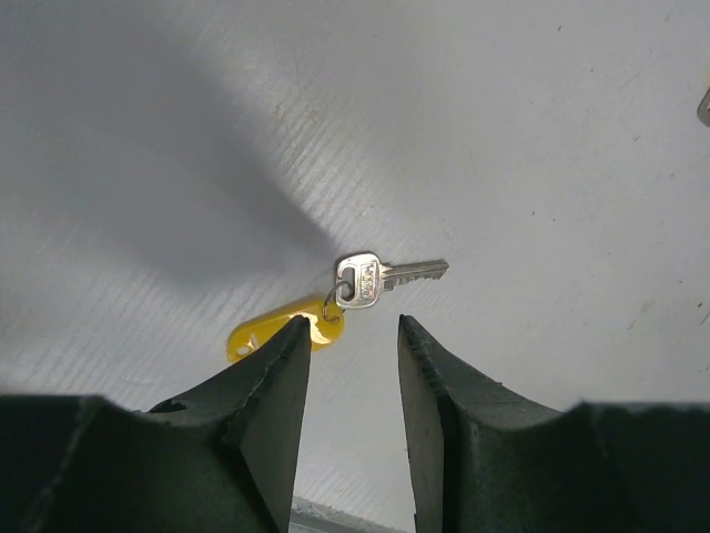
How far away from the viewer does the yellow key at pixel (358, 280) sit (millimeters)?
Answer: 181 millimeters
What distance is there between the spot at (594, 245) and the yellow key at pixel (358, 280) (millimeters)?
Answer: 132 millimeters
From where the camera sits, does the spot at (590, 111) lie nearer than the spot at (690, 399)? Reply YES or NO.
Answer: YES
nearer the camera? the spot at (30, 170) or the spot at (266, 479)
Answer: The spot at (266, 479)
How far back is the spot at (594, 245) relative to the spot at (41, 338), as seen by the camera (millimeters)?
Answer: 80 millimeters
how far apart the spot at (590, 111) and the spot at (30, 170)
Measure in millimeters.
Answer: 214 millimeters
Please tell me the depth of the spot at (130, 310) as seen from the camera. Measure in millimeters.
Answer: 153 millimeters
